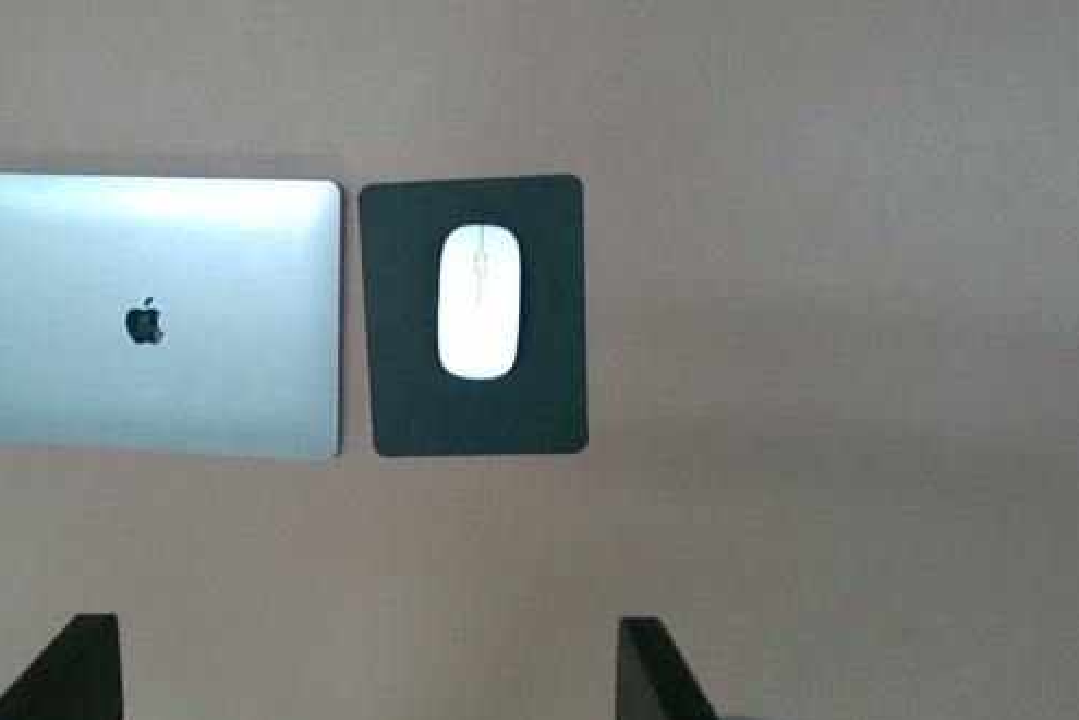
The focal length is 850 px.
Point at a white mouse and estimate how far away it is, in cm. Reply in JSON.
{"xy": [480, 271], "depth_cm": 60.7}
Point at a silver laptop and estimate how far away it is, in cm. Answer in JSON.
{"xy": [140, 310], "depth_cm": 64.6}
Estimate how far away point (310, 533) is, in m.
0.671
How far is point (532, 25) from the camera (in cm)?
59.4
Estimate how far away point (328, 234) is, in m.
0.621
